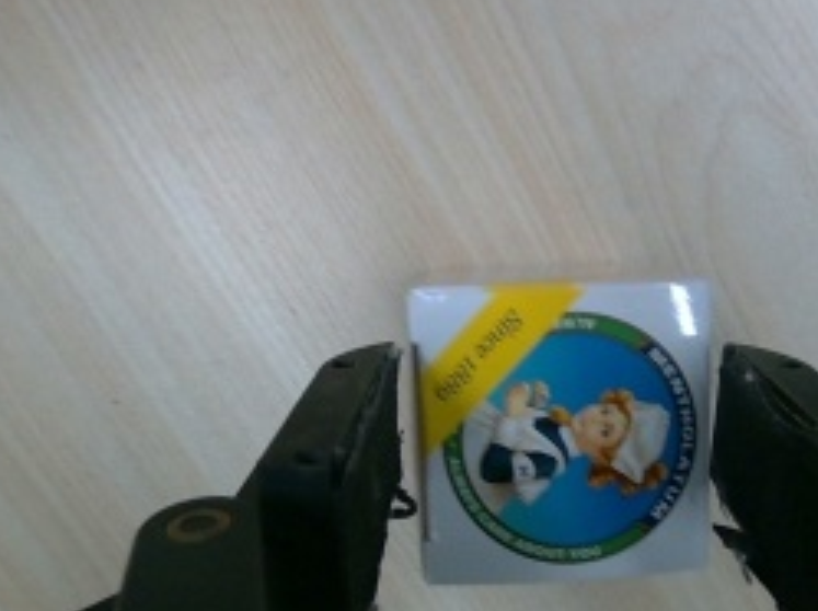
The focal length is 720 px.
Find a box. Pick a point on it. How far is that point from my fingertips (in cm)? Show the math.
Where the fingertips would meet: at (551, 395), depth: about 11.2 cm
Box: at (560, 382), depth: about 10.1 cm
Forward = object depth - fingertip depth = 10.1 - 11.2 = -1.1 cm
Right of the fingertips: about 0.0 cm
Down from the fingertips: about -0.3 cm
Straight-line distance = sqrt(forward^2 + right^2 + down^2) = sqrt((-1.1)^2 + 0.0^2 + (-0.3)^2) = 1.1 cm
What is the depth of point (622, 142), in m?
0.159
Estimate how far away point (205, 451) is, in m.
0.168
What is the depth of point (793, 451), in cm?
8.0
